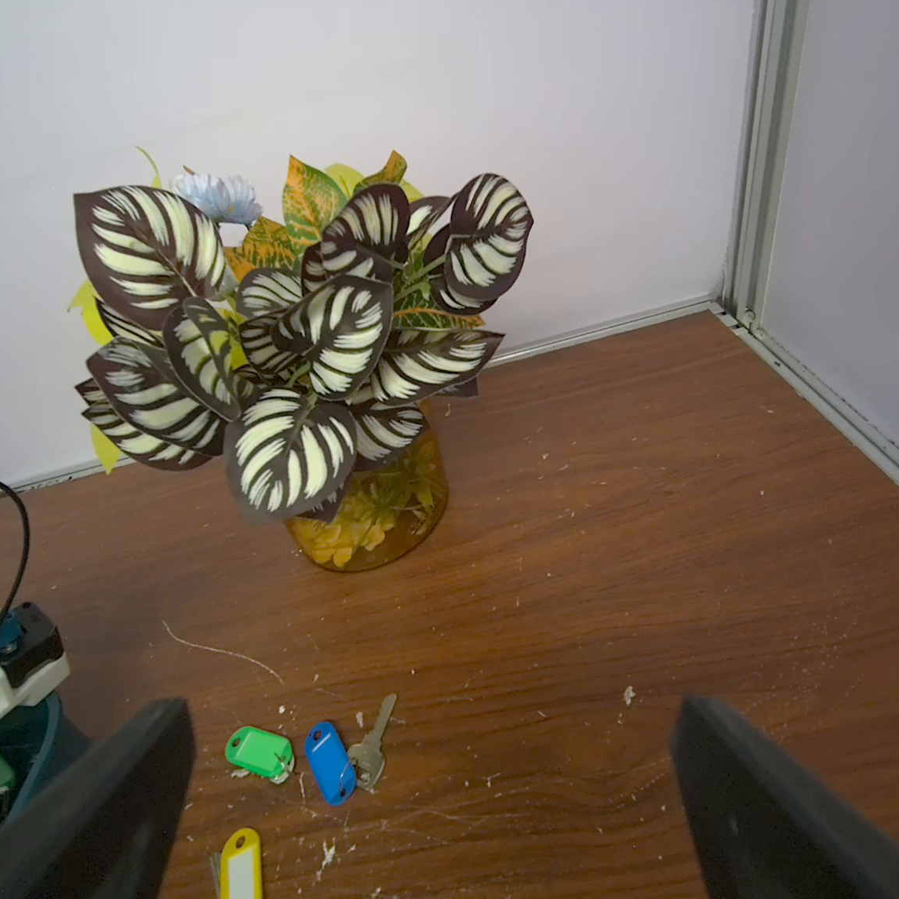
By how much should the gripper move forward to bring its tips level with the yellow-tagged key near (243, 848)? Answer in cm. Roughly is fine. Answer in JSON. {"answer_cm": 11}
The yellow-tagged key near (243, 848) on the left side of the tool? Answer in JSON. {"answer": true}
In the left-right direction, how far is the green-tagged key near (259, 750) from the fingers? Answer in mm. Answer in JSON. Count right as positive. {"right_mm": -102}
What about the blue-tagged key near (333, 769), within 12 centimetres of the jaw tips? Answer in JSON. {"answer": false}
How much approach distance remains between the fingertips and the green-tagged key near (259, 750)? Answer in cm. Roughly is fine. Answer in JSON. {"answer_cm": 15}
